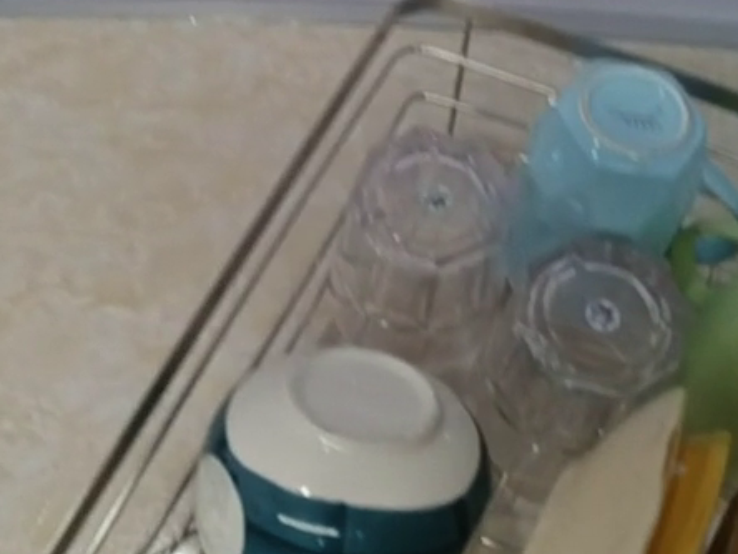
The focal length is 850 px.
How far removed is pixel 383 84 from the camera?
514mm

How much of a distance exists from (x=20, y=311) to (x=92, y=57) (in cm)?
18.7

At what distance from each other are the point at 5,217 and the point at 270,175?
15.8cm

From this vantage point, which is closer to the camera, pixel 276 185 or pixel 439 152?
pixel 439 152

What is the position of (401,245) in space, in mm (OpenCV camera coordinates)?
(13, -12, 330)

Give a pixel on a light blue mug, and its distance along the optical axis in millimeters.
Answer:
[620, 140], 324 millimeters

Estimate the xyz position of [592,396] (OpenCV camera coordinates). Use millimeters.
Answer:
(82, 44, 306)

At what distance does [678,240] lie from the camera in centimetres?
38.2

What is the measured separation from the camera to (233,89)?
51.4 cm

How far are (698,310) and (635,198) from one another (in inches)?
2.39

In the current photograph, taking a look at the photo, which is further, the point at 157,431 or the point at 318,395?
the point at 157,431

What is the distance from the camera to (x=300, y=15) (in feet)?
1.808

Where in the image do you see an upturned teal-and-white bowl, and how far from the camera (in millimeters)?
[346,473], 274 millimeters

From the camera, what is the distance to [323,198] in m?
0.474

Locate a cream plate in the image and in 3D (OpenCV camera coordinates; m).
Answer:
(595, 531), at (0.054, 0.060, 0.196)

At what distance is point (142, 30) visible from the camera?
53.9cm

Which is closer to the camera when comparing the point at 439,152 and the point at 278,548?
the point at 278,548

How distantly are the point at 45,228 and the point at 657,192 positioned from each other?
32.9 cm

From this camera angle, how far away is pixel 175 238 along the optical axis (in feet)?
1.512

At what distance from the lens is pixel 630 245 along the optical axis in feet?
1.083
